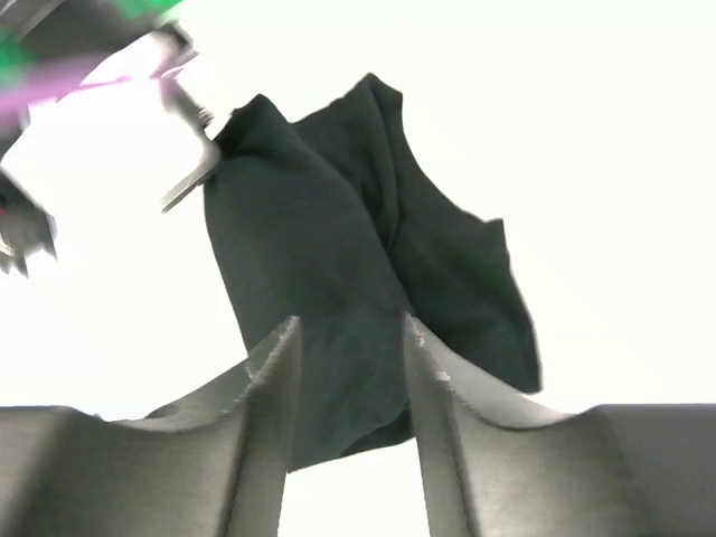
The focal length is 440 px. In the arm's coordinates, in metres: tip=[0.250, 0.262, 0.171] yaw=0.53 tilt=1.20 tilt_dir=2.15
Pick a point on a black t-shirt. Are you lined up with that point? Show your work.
Black t-shirt: at (336, 257)
Going straight down, the gripper lands at: (381, 373)
Error right in the image ~ -0.029 m
Error up in the image ~ 0.079 m
Image right, in the arm's axes = (cos(yaw), sin(yaw)) = (cos(0.53), sin(0.53)) = (0.863, 0.506)
Image up, in the arm's axes = (-sin(yaw), cos(yaw)) = (-0.506, 0.863)
Move = error right * image right + error up * image up = -0.029 * (0.863, 0.506) + 0.079 * (-0.506, 0.863) = (-0.065, 0.054) m
Target = tip + move = (0.250, 0.262) + (-0.065, 0.054) = (0.185, 0.316) m
Length of the move = sqrt((-0.065)**2 + 0.054**2) = 0.085 m
Lined up (within 0.02 m)? 0.085 >= 0.02, so no
